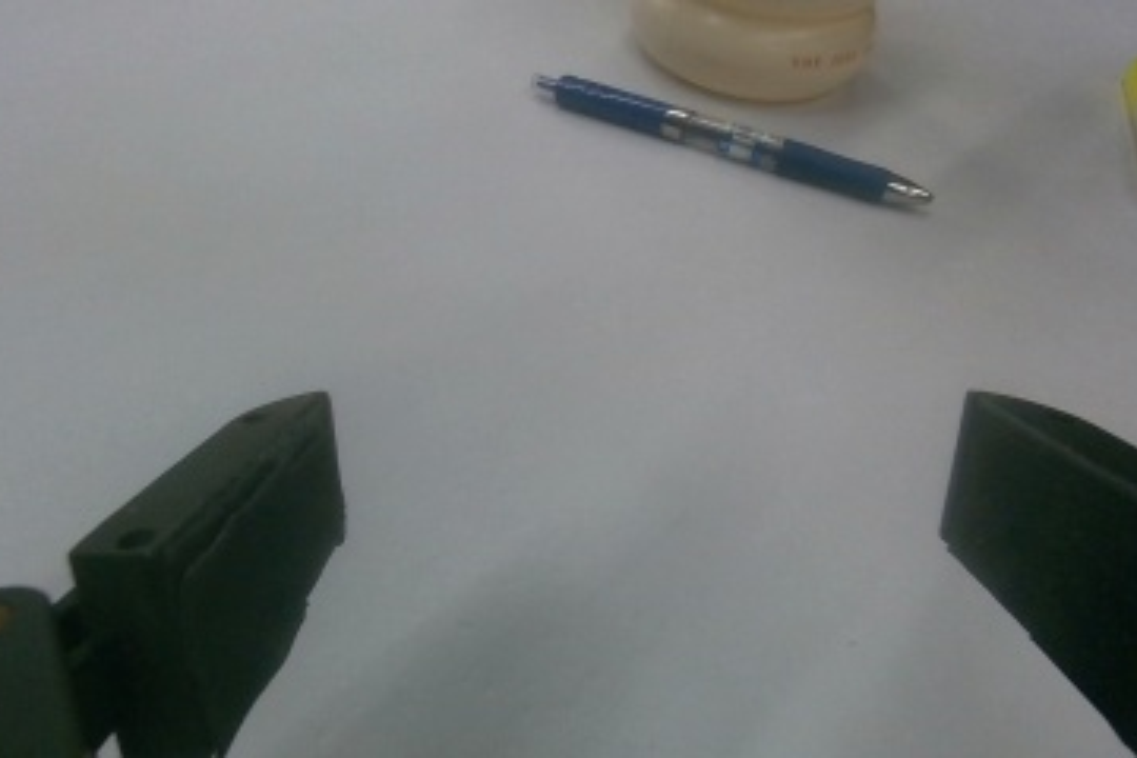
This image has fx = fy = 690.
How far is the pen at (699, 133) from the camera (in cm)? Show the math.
True size ≈ 14.8 cm
Endpoints: (536, 85), (930, 201)
Size in the image = √((930 − 536)² + (201 − 85)²) = 411 px
Depth = focal length × true size / size in the image = 690 × 14.8 / 411 = 24.8 cm
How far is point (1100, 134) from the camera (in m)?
0.29
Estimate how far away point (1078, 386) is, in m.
0.19
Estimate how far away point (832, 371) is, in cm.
18.8
